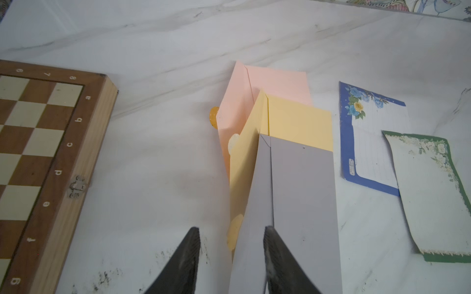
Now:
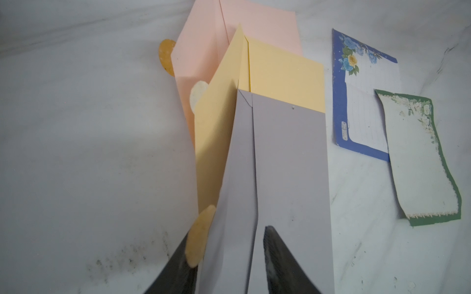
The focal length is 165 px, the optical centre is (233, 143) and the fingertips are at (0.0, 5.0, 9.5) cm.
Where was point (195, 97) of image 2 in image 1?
[231, 144]
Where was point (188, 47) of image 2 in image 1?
[226, 110]
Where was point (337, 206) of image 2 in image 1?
[346, 233]
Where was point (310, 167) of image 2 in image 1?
[320, 197]
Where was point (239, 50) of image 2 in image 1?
[261, 105]
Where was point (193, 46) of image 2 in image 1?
[229, 108]
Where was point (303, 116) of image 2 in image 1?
[312, 154]
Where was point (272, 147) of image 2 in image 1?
[286, 179]
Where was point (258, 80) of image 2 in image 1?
[275, 127]
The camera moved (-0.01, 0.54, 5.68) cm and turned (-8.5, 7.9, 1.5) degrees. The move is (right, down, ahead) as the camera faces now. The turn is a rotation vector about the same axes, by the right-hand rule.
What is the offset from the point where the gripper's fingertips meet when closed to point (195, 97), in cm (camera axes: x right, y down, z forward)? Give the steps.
In image 1: (231, 144)
Lens distortion: small, but non-square pixels can throw off triangulation
Depth ≈ 11.9 cm
Right of the camera ≈ -2.7 cm
Down from the camera ≈ -3.1 cm
From the fingertips = (right, down, depth) − fingertips = (-2.7, -3.1, 11.9) − (0.0, 5.0, 9.5) = (-2.7, -8.1, 2.4) cm
If I closed now, would that point be between the fingertips? no
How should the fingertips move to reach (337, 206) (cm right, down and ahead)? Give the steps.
In image 1: (346, 233)
Lens distortion: small
Corrected for the turn = (346, 233) rotated by (8.5, -7.9, -1.5) degrees = (311, 196)
Disparity in x = 311 − 337 = -26 px
Pixels from centre = 311 − 233 = 78 px
Depth = (focal length × move right − pixels from centre × move ahead) ÷ disparity = (165 × (-0.01) − 78 × 5.68) ÷ (-26) = (-1.65 − 443.04) ÷ (-26) = -444.69 ÷ (-26) = 17.1 cm
Right of the camera ≈ 10.8 cm
Down from the camera ≈ 6.1 cm
From the fingertips = (right, down, depth) − fingertips = (10.8, 6.1, 17.1) − (0.0, 5.0, 9.5) = (10.8, 1.1, 7.6) cm
If I closed now, would that point be between the fingertips? no
